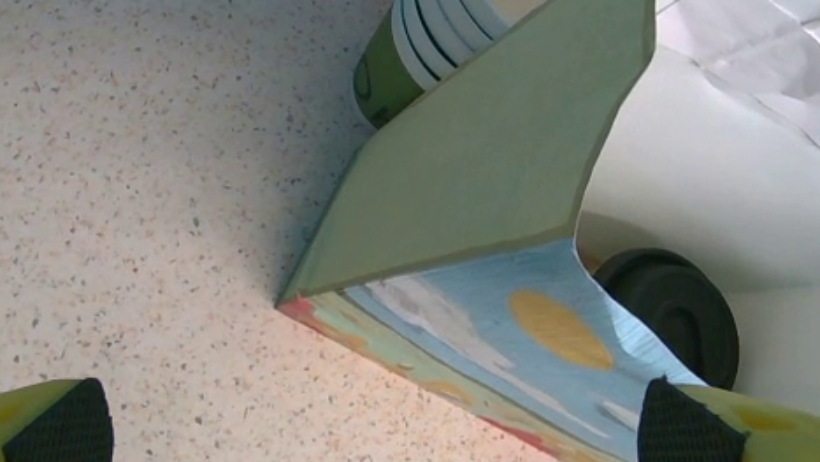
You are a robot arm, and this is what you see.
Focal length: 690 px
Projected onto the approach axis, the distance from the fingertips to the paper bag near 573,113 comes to 3.8 in.
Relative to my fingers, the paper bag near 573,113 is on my right.
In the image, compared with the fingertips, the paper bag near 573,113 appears higher.
